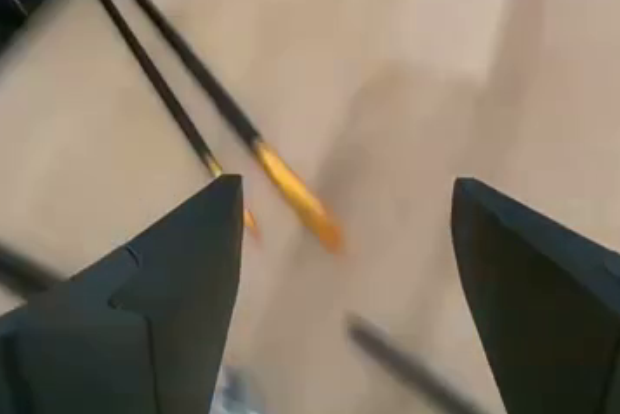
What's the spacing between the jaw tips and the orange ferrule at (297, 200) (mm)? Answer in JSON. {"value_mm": 89}
